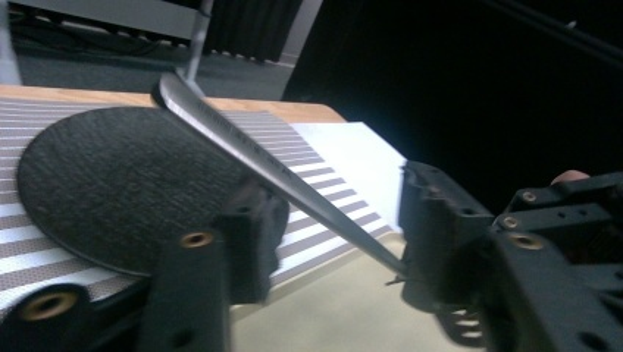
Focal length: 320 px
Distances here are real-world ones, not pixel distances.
Measured point to point, the point at 547,134 and the point at 12,188 are 1.210 m apart.
Of the point at 589,277 and the point at 18,43, the lower depth value goes to the point at 589,277.
Relative to the camera, the point at 12,188 sits at a depth of 0.226 m.
Between the point at 244,272 and the point at 113,137, the distance is 0.271 m.
